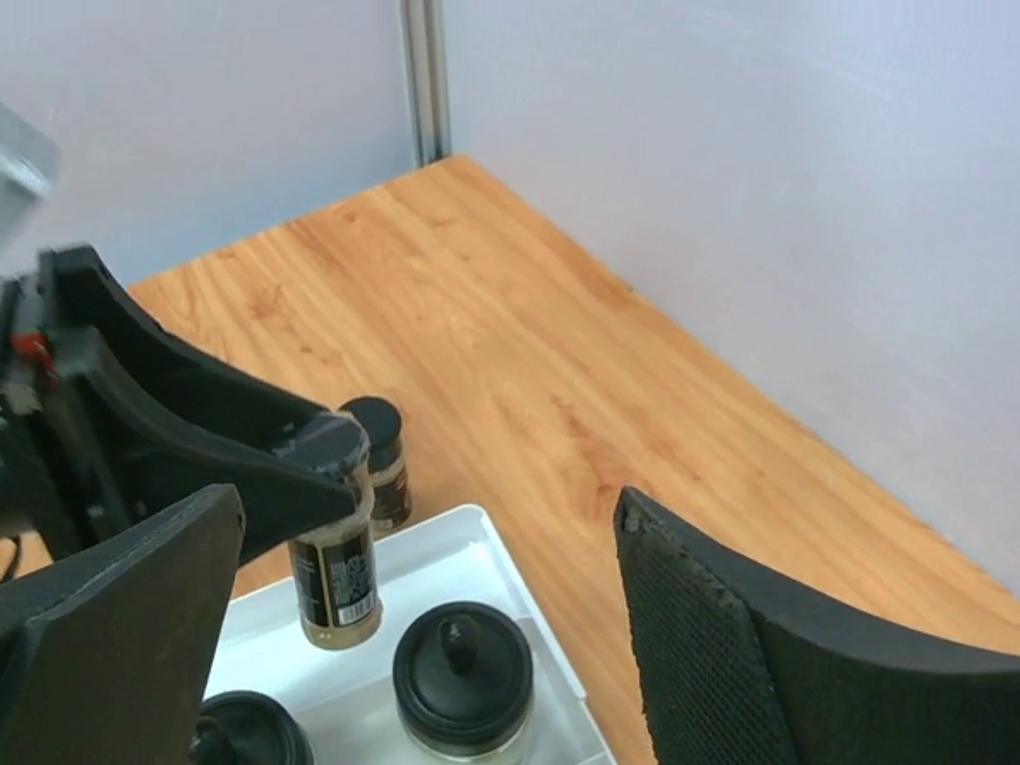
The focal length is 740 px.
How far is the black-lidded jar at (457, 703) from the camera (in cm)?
31.5
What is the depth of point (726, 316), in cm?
55.2
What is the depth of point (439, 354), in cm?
60.1
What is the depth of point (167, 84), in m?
0.638
